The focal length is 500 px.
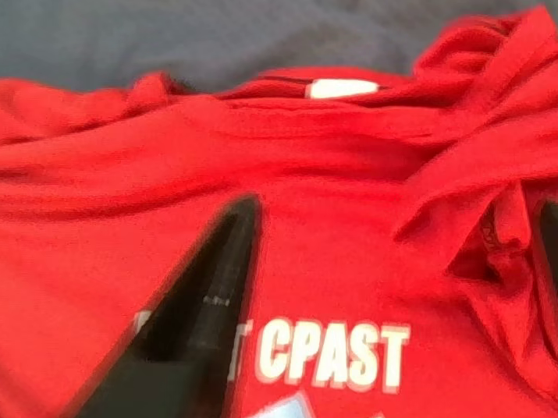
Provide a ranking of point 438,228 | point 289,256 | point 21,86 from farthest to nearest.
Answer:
point 21,86 → point 289,256 → point 438,228

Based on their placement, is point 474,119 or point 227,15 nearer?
point 474,119

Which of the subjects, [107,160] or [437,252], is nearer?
[437,252]

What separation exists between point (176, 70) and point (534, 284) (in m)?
0.213

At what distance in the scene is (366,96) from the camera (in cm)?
22.5

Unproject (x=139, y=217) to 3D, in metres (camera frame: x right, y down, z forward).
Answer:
(-0.071, 0.005, 0.275)

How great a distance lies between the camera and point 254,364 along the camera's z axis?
239 millimetres

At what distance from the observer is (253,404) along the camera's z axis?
0.234 m

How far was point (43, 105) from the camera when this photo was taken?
29.3cm

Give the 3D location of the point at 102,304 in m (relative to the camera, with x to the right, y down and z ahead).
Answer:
(-0.089, 0.049, 0.274)

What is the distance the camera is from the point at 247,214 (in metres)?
0.101

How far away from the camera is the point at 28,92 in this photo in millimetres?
301

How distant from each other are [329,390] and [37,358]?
158 mm

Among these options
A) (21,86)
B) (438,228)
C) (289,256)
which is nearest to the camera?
(438,228)

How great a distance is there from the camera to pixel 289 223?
9.67 inches

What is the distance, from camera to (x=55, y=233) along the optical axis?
291 millimetres

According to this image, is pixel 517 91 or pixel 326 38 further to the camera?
pixel 326 38

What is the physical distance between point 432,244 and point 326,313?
7.0 centimetres

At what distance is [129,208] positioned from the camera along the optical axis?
0.918 feet

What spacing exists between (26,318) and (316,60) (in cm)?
20.5

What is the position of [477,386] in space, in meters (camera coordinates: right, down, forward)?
(0.084, 0.075, 0.202)

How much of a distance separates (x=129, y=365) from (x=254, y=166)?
0.180m

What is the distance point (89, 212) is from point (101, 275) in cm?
3.5
